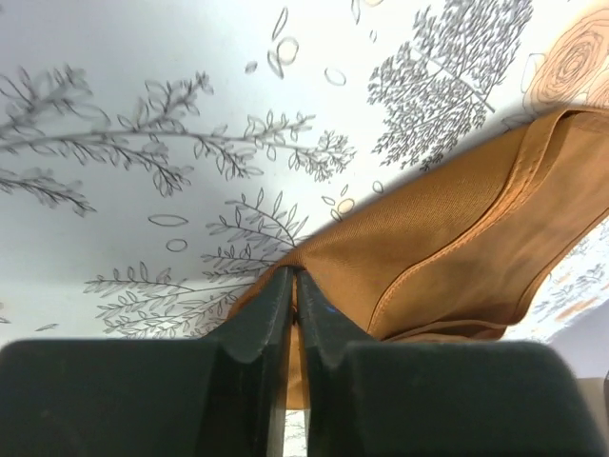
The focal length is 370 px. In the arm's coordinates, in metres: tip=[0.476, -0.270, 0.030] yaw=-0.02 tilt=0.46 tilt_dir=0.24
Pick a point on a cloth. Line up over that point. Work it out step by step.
Cloth: pixel (468, 280)
Going straight down, the gripper lands at: (288, 268)
Offset right in the picture ≈ 0.125 m
Offset up in the picture ≈ -0.072 m
Picture right, in the arm's axes = (cos(yaw), sin(yaw)) = (cos(-0.02), sin(-0.02)) = (1.000, -0.020)
Picture up, in the arm's axes = (-sin(yaw), cos(yaw)) = (0.020, 1.000)
Move = offset right × picture right + offset up × picture up = 0.125 × (1.000, -0.020) + (-0.072) × (0.020, 1.000) = (0.124, -0.074) m
New position = tip + move = (0.476, -0.270) + (0.124, -0.074) = (0.600, -0.344) m
Distance to move = √(0.124² + (-0.074)²) = 0.144 m
Lined up to begin with (within 0.02 m)? 0.144 ≥ 0.02, so no
